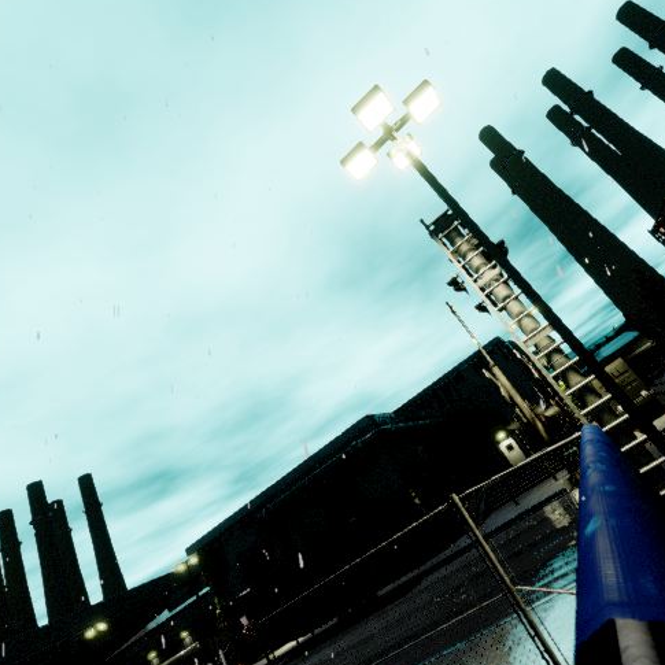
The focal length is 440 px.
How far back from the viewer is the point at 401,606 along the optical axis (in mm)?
22810

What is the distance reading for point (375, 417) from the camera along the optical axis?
116 feet

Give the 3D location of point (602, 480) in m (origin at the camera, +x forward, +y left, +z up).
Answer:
(1.20, -0.75, -0.41)

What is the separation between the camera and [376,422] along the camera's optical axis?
3523 centimetres

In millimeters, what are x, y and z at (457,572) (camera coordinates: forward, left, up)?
(22081, -6264, -11826)

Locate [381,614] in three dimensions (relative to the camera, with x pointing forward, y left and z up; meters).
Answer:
(24.00, -2.71, -14.92)

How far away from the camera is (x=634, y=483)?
129 cm

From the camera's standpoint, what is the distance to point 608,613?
480 millimetres

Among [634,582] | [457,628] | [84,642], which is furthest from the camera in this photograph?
[84,642]

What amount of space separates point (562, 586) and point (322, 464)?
2667 centimetres

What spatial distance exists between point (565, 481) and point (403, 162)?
8601mm

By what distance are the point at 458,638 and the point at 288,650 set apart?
23.2 metres

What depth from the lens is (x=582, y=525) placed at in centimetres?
89

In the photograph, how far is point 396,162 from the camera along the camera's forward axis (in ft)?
33.0

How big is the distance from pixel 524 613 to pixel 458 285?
371 inches

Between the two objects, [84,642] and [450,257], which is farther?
[84,642]

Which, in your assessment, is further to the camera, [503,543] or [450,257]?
[503,543]

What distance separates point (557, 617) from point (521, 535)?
12.8 metres

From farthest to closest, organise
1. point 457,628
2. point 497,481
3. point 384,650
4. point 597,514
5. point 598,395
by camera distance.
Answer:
point 497,481, point 384,650, point 457,628, point 598,395, point 597,514

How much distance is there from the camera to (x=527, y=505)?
26.3 m

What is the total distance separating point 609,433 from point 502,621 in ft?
18.4

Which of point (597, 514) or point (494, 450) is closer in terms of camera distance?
point (597, 514)

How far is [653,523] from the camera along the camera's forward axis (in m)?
0.83
